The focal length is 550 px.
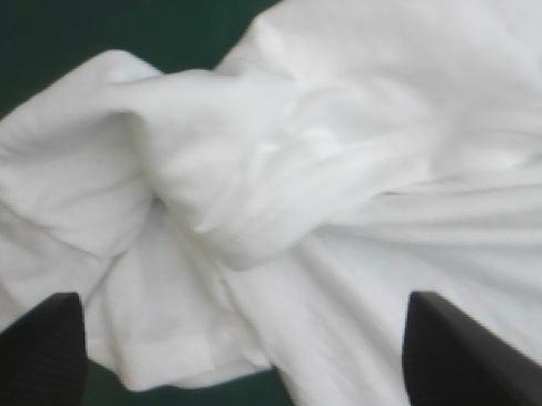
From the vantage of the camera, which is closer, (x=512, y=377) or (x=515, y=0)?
(x=512, y=377)

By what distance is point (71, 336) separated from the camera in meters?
0.109

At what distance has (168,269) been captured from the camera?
0.255 m

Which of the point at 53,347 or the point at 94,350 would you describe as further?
the point at 94,350

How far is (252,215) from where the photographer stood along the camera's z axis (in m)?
0.237

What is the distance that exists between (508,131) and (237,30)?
125mm

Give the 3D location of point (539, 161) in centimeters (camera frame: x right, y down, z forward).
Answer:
(11.5, -1.8, 24.4)

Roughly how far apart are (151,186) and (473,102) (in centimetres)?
14.6

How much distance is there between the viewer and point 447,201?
247 millimetres

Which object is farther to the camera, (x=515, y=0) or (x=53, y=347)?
(x=515, y=0)

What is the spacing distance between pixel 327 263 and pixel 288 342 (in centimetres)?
4.1

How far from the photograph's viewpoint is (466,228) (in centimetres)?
24.9

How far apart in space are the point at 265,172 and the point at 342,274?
0.058m

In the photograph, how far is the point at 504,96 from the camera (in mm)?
240

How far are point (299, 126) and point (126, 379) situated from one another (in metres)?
0.142

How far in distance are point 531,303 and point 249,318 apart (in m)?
0.124

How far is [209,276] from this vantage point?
0.833 ft

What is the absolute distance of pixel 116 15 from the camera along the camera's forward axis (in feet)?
0.809

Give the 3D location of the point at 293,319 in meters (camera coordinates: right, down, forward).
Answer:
(0.010, 0.054, 0.255)

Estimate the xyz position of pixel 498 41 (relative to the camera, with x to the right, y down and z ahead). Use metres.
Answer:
(0.095, -0.068, 0.237)

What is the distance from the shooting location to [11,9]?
0.818 feet
